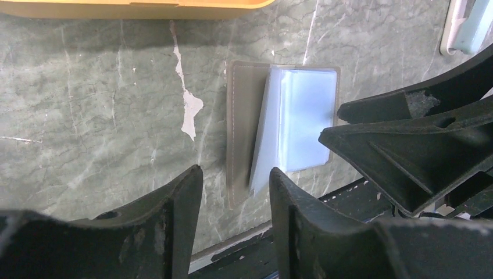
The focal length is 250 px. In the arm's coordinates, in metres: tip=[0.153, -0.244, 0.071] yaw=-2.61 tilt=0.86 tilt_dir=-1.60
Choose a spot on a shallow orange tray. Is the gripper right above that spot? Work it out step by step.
Shallow orange tray: pixel (204, 11)
Going straight down, the gripper lands at: (196, 149)
Gap right in the picture ≈ -0.006 m, ignoring height (the point only appears right of the landing spot because of the viewpoint)
Gap up in the picture ≈ 0.095 m
Picture right, in the arm's axes = (cos(yaw), sin(yaw)) = (cos(-2.61), sin(-2.61)) = (-0.862, -0.507)
Picture up, in the arm's axes = (-sin(yaw), cos(yaw)) = (0.507, -0.862)
Move = gap right × picture right + gap up × picture up = -0.006 × (-0.862, -0.507) + 0.095 × (0.507, -0.862) = (0.053, -0.079) m
Goal = tip + move = (0.153, -0.244) + (0.053, -0.079) = (0.206, -0.323) m
Distance to move = √(0.053² + (-0.079)²) = 0.095 m
Lined up (within 0.02 m)? 0.095 ≥ 0.02, so no
